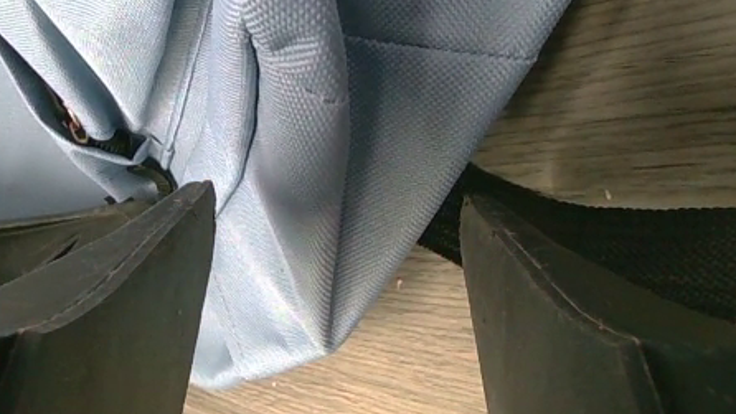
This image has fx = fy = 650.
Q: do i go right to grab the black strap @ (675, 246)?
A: Yes.
